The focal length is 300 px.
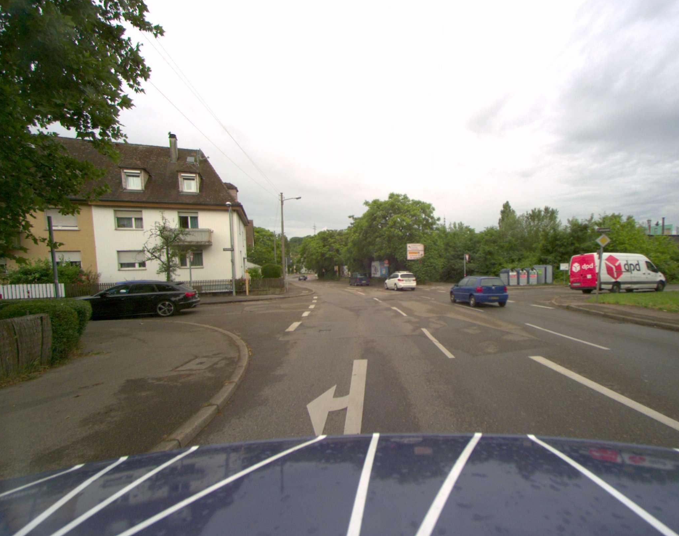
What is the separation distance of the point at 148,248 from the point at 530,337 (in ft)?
82.0

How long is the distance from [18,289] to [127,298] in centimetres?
1119

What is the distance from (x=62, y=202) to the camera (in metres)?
7.21

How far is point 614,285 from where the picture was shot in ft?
52.8

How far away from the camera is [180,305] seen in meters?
13.4

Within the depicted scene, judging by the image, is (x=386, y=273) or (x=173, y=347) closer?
(x=173, y=347)

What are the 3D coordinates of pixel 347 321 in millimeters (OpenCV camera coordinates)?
(385, 1948, 11002)

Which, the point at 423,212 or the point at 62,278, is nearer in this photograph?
the point at 62,278

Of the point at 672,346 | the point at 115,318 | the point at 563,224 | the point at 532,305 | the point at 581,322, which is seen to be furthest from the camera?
the point at 563,224

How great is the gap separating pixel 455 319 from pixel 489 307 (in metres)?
4.52

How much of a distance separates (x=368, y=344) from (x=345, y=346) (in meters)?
0.56

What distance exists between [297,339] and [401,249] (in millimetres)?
33002

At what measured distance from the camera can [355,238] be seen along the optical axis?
38.0 meters

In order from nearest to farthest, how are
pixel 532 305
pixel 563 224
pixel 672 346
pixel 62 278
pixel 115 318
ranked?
pixel 672 346 → pixel 115 318 → pixel 532 305 → pixel 62 278 → pixel 563 224

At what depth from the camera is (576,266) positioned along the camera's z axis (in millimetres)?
17493

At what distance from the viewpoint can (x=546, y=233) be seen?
1240 inches

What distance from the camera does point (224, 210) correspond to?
2495cm

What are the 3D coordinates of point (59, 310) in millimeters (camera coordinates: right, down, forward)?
(-5452, 871, 6734)

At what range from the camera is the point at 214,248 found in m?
24.8

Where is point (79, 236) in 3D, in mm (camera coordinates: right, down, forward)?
(-17305, -2014, 23064)

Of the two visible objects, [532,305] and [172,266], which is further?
[172,266]

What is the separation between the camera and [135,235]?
936 inches

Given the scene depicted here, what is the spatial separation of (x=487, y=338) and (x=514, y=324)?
2554mm
